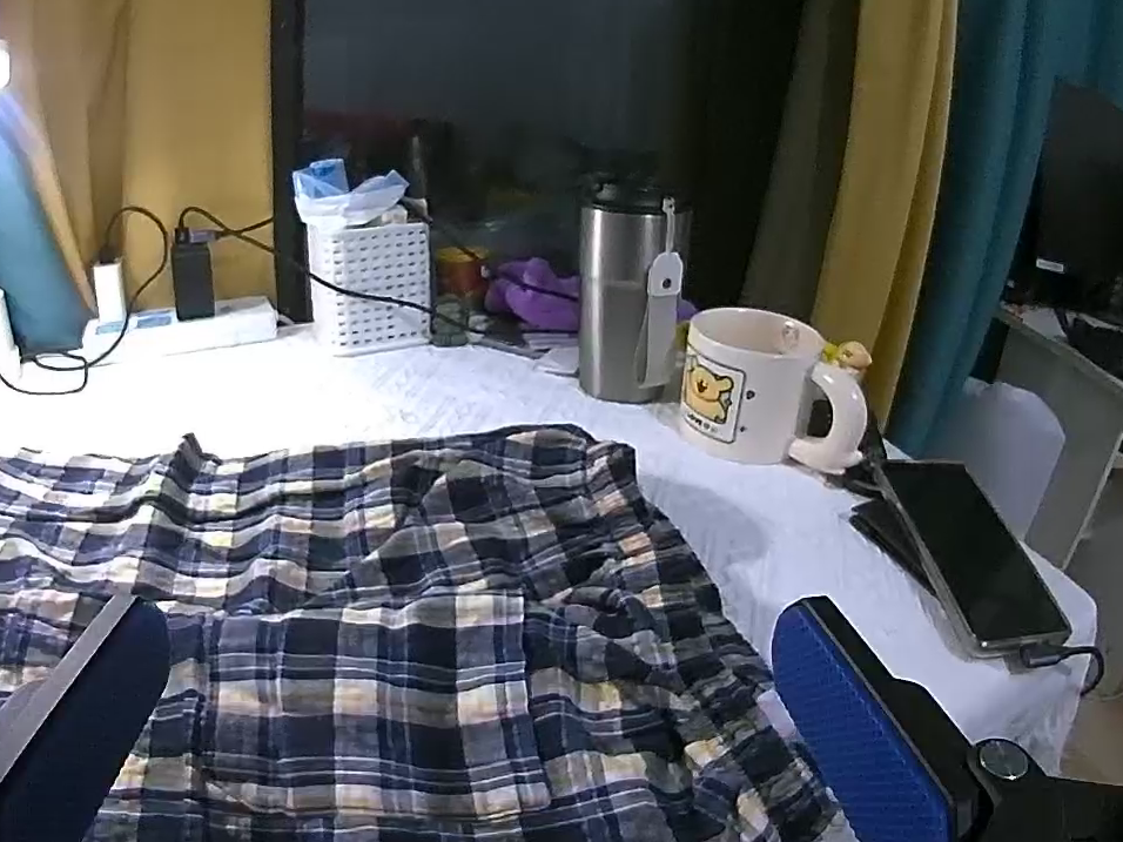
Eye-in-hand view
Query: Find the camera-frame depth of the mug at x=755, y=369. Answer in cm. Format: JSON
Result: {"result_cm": 43.9}
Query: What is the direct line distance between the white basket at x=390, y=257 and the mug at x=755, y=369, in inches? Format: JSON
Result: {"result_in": 12.6}
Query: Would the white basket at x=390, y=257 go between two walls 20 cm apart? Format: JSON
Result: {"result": true}
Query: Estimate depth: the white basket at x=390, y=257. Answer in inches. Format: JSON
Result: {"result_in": 24.1}
